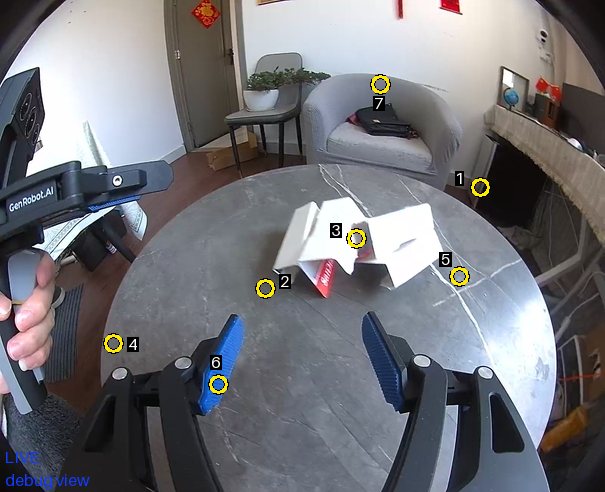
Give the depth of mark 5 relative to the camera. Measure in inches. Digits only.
7.6
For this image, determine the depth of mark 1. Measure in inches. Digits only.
42.8
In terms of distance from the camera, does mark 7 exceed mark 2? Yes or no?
yes
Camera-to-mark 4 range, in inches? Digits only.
5.9
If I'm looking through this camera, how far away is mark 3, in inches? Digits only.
7.1
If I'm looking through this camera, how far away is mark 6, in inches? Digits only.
2.9
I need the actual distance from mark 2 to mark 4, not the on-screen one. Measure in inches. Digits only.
6.3
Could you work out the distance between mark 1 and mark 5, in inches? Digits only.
54.3
